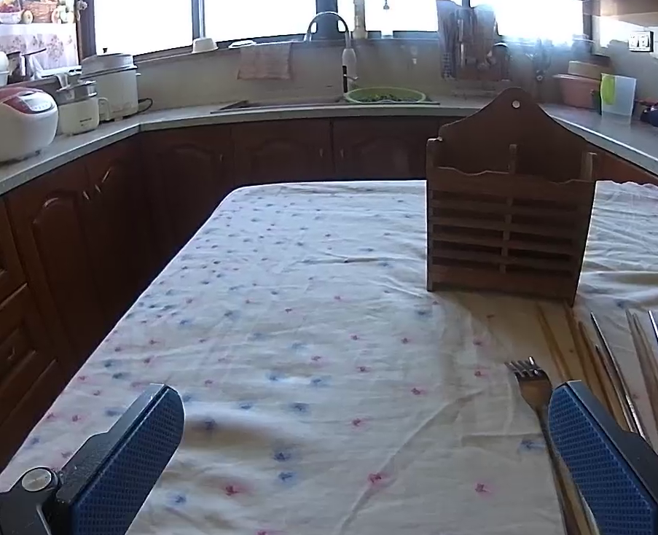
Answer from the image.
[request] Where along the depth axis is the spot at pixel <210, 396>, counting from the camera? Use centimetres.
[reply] 29cm
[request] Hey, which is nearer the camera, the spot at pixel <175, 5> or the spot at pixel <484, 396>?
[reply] the spot at pixel <484, 396>
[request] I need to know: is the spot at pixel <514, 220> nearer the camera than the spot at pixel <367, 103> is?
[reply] yes
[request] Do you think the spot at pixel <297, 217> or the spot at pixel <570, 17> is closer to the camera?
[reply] the spot at pixel <297, 217>
